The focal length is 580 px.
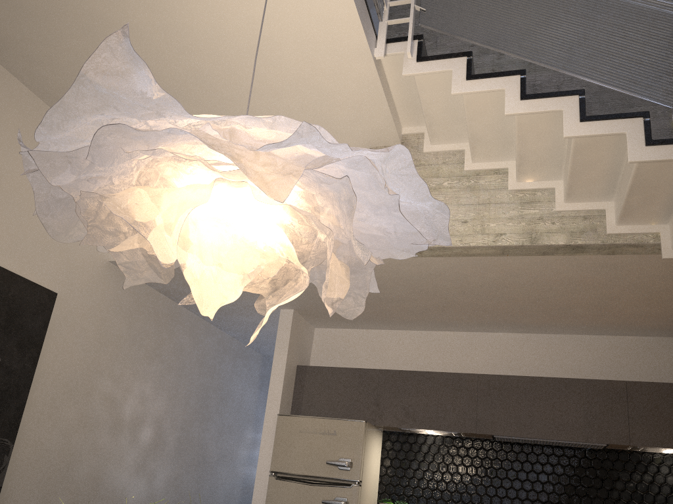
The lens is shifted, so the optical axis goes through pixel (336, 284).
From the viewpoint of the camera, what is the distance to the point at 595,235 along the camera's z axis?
3.63 meters

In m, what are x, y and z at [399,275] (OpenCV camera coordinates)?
(0.49, -0.06, 4.51)

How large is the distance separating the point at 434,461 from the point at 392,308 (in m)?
1.48

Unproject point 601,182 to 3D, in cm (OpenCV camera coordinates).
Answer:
(158, -61, 346)

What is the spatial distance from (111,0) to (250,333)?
13.5ft

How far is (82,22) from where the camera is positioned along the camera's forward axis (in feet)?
11.3

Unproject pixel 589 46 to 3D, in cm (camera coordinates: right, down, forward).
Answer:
(134, -126, 309)

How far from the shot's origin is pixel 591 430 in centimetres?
479

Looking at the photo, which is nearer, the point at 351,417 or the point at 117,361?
the point at 117,361

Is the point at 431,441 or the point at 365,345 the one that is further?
the point at 365,345

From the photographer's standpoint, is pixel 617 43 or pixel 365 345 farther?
pixel 365 345

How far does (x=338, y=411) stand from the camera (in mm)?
5461

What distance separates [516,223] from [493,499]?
8.71 ft

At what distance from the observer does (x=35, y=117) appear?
13.7 ft

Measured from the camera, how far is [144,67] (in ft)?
3.94

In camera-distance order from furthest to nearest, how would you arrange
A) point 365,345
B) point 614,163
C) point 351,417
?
1. point 365,345
2. point 351,417
3. point 614,163

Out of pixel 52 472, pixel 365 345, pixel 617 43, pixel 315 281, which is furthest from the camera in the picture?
pixel 365 345

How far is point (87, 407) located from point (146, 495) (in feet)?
4.11

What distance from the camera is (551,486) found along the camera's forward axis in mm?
5037

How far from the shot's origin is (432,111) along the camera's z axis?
3821 millimetres

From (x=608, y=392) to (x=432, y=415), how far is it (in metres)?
1.48

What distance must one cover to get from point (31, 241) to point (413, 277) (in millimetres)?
2814

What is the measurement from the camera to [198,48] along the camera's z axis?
355 cm
